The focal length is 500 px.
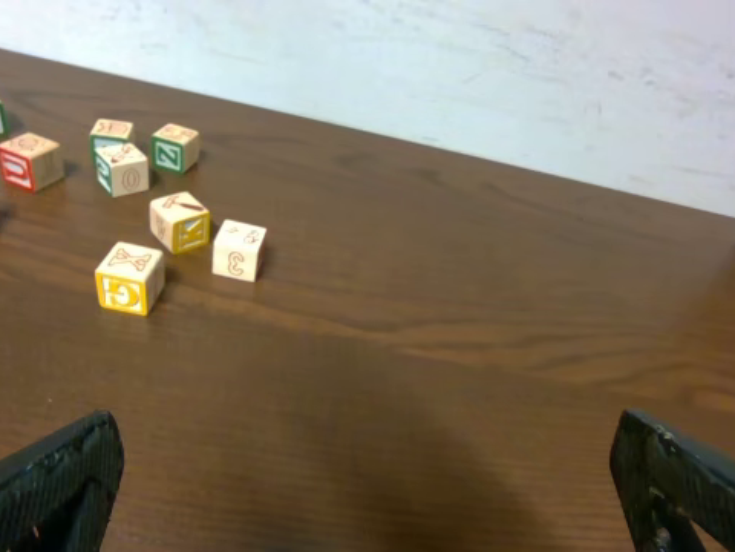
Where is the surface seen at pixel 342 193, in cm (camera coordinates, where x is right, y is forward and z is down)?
(-2.4, 47.0, -7.8)

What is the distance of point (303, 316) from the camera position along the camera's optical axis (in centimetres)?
33.7

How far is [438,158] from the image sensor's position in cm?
58.0

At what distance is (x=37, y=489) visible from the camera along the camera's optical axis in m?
0.070

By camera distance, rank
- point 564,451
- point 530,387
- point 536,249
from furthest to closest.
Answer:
point 536,249
point 530,387
point 564,451

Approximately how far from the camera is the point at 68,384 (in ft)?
0.848

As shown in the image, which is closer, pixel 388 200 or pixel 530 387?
pixel 530 387

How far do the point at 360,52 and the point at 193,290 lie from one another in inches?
13.61

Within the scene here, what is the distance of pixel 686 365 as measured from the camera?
1.281ft

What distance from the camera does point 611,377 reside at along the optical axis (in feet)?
1.184

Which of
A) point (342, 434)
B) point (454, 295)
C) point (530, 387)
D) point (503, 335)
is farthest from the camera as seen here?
point (454, 295)

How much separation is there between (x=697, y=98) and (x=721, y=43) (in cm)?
5.8

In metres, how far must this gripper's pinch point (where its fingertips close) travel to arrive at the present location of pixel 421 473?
0.189

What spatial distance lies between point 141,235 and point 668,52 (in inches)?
22.04

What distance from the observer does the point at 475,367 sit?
33.7 centimetres

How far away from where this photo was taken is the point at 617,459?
0.312 feet

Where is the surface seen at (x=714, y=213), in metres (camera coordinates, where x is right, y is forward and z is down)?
(0.450, 0.647, -0.081)

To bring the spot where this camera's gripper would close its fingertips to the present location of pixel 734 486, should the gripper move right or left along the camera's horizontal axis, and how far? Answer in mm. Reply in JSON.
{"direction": "right", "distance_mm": 53}

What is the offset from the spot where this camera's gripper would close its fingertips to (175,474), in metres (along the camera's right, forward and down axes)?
(-0.090, 0.141, 0.061)

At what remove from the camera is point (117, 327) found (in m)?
0.293

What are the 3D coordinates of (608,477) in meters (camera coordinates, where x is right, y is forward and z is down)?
(0.142, 0.293, 0.118)

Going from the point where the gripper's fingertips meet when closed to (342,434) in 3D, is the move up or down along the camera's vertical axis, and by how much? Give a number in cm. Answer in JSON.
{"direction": "down", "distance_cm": 5.3}

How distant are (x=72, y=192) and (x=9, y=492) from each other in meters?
0.378

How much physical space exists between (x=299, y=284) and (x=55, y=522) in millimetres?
282

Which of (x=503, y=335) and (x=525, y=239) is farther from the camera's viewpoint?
(x=525, y=239)

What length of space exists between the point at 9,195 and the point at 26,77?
0.225 m

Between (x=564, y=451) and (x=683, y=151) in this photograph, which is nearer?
(x=564, y=451)
